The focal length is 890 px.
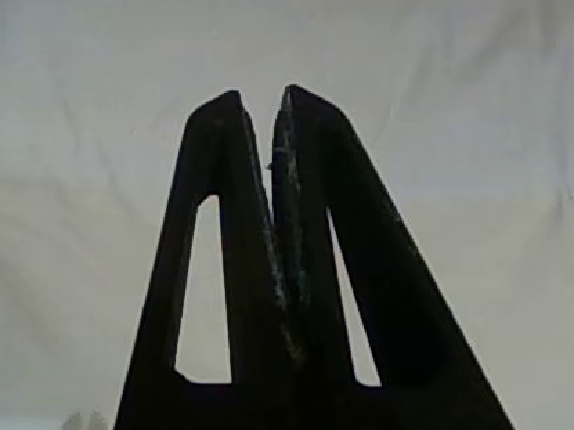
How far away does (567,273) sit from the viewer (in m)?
0.39

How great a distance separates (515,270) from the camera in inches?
15.49

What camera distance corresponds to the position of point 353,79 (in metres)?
0.38

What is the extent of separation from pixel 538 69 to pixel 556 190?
2.11 inches

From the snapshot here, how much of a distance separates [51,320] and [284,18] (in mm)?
183

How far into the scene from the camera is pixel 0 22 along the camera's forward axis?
0.38 meters

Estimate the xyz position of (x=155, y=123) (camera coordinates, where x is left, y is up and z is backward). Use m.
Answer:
(0.057, 0.039, -0.371)

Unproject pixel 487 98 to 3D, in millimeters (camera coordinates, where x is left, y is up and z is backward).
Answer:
(-83, 50, -382)

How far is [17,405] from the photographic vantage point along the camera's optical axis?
0.48m

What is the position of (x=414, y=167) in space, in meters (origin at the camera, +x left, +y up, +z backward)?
(-0.051, 0.020, -0.374)

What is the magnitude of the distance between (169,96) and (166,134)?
0.056ft

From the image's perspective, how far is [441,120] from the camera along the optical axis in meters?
0.38

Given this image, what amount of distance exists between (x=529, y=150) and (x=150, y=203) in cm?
16.0

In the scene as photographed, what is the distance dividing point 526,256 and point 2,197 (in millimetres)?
227

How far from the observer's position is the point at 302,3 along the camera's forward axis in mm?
396

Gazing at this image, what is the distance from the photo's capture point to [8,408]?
48.1 centimetres

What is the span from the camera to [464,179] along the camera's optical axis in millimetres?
375
